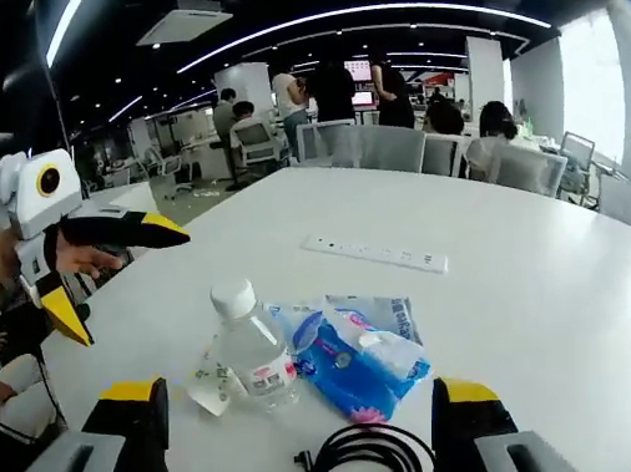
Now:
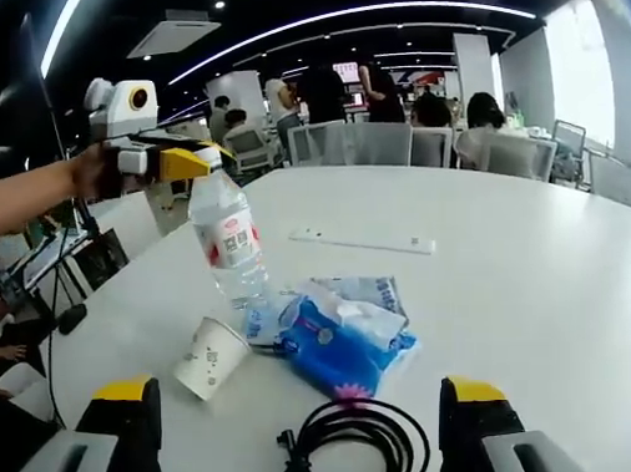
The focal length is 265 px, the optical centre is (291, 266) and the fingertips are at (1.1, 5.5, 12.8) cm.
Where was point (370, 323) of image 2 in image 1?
[389, 351]
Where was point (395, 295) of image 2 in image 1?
[410, 318]
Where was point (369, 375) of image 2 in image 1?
[385, 401]
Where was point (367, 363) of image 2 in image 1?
[384, 390]
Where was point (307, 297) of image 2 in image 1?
[326, 319]
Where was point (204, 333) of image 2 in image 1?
[215, 350]
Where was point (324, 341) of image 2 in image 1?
[342, 365]
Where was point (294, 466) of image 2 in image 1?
out of view
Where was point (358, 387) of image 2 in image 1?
[373, 411]
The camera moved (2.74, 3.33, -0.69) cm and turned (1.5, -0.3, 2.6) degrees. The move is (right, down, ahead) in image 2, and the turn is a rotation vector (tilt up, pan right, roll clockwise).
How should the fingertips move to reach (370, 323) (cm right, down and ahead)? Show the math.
In image 1: (389, 351)
Lens distortion: too large to triangulate
Depth ~ 25.6 cm
Right of the camera ~ 8.1 cm
Down from the camera ~ 5.8 cm
Offset = (right, down, depth) - fingertips = (8.1, 5.8, 25.6) - (1.1, 5.5, 12.8) = (7.0, 0.3, 12.8) cm
If I closed now, would that point be between the fingertips? no
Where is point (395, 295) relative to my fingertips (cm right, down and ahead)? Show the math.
In image 1: (410, 318)
Lens distortion: too large to triangulate
Depth ~ 35.3 cm
Right of the camera ~ 14.8 cm
Down from the camera ~ 4.2 cm
Offset = (right, down, depth) - fingertips = (14.8, 4.2, 35.3) - (1.1, 5.5, 12.8) = (13.7, -1.3, 22.5) cm
If I closed now, would that point be between the fingertips? no
